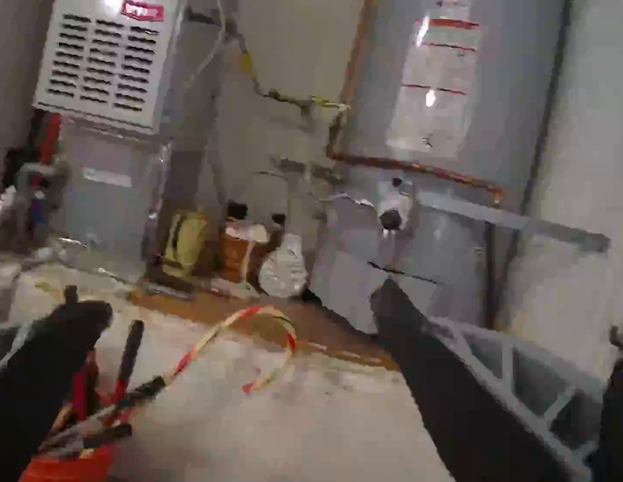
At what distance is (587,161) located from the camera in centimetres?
115.9

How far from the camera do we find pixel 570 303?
113.7 centimetres

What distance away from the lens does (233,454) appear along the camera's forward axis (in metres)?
1.194

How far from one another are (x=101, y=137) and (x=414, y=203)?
0.915m

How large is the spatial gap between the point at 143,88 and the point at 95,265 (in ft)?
1.917

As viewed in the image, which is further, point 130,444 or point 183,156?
point 183,156

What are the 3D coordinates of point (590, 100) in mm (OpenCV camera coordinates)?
(804, -384, 1169)

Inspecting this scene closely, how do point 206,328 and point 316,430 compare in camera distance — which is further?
point 316,430

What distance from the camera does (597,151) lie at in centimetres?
112.3

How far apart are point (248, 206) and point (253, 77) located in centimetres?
52.2

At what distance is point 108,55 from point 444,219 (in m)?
0.989

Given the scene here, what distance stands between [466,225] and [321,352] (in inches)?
20.69

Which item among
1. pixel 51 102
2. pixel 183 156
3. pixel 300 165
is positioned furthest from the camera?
pixel 300 165

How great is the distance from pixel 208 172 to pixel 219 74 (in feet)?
1.332

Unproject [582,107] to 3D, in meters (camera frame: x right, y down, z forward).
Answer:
(0.796, -0.373, 1.199)

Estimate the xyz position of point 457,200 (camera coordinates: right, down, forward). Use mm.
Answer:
(391, -106, 1153)

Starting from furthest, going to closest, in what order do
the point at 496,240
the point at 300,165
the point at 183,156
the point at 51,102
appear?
the point at 300,165, the point at 183,156, the point at 496,240, the point at 51,102

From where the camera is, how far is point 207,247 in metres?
1.403

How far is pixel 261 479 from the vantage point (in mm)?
1219

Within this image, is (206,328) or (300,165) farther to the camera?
(300,165)

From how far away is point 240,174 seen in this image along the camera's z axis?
1746mm

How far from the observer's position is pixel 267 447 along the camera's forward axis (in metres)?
1.194

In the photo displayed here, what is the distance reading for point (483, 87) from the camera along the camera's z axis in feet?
3.790
